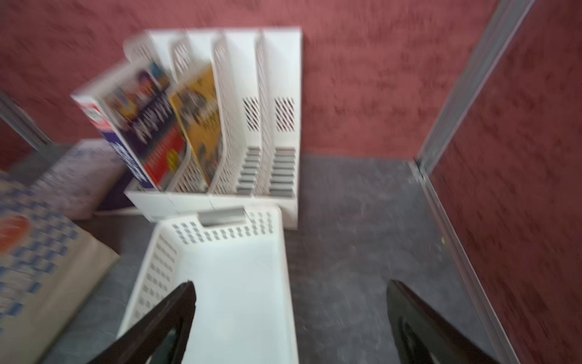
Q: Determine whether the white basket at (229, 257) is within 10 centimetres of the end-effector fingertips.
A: No
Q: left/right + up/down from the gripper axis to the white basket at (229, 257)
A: 11.1 centimetres left, 20.6 centimetres down
